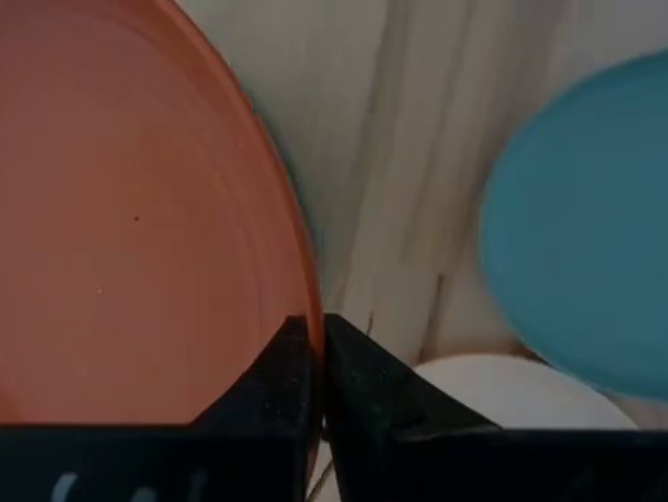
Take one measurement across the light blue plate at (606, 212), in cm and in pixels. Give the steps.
True size ≈ 18.0 cm
Edge pixels: (605, 71), (605, 387)
Apparent size = 387 - 71 = 316 px
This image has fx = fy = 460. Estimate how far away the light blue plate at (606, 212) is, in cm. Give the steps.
Depth = focal length * true size / apparent size = 460 * 18.0 / 316 = 26.2 cm
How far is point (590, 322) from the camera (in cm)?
27.0
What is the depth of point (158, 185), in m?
0.134
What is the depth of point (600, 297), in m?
0.266
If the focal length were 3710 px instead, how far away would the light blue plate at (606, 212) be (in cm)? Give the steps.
Depth = focal length * true size / apparent size = 3710 * 18.0 / 316 = 211.3 cm
